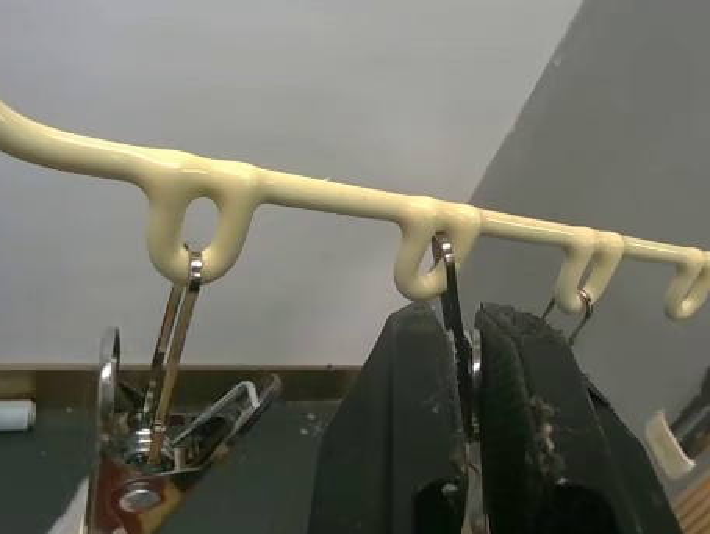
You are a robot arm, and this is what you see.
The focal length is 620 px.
- What distance is the clip located at (474, 367) from the camera at in inches?
- 3 inches.
- What distance is point (193, 263) from the camera at in inches?
- 5 inches.
- What distance is point (585, 25) from the camera at in inches?
- 33 inches.
- What distance is point (599, 3) from the camera at in inches?
- 32 inches.
- What distance is point (524, 406) from the camera at in inches?
- 3 inches.
- What distance is point (449, 362) from the camera at in inches?
- 3 inches.
